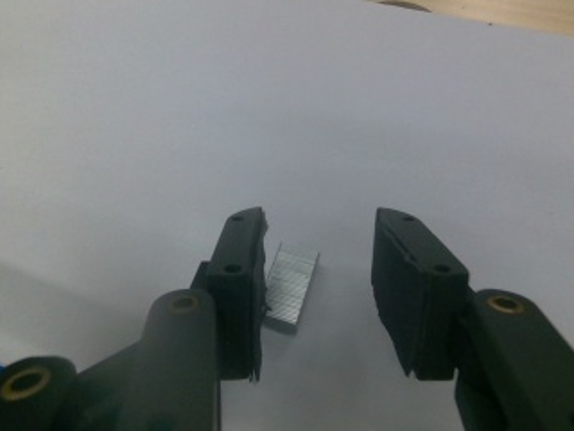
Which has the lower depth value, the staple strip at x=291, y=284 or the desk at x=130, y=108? The staple strip
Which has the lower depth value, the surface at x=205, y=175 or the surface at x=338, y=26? The surface at x=205, y=175
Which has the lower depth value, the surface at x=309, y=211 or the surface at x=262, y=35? The surface at x=309, y=211
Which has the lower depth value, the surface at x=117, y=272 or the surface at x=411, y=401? The surface at x=411, y=401
